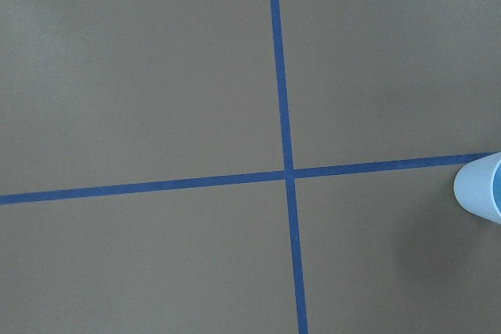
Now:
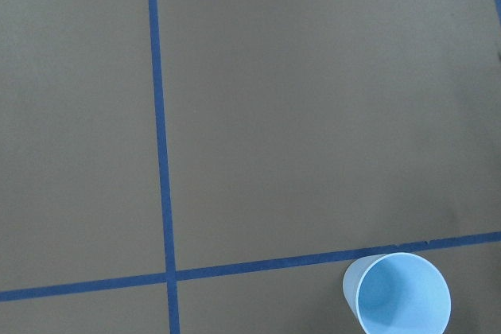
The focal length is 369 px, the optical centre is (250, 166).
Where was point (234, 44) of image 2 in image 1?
out of view
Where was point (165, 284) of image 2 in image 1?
[283, 181]
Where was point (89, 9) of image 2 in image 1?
out of view
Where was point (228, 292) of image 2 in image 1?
[343, 190]
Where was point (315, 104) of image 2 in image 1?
[432, 12]
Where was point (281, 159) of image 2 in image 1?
[396, 66]
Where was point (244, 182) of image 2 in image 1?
[359, 88]
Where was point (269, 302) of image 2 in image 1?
[382, 200]
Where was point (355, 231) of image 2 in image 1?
[467, 137]
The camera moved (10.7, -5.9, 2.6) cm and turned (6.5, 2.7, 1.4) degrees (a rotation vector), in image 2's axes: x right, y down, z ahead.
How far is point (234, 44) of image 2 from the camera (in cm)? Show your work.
Same point in image 1: out of view, so can't triangulate
Depth ≈ 41.9 cm
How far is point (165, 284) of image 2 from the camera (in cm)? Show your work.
Same point in image 1: (283, 181)
Lens distortion: small
With the camera's turn undone = (283, 181) rotated by (-6.5, -2.7, -1.4) degrees = (267, 223)
Parallax in x = 267 − 165 = 102 px
Pixels from centre = 267 − 250 = 17 px
Depth = (focal length × move right − pixels from centre × move ahead) ÷ parallax = (369 × 10.7 − 17 × 2.6) ÷ 102 = (3948.3 − 44.2) ÷ 102 = 3904.1 ÷ 102 = 38.3 cm
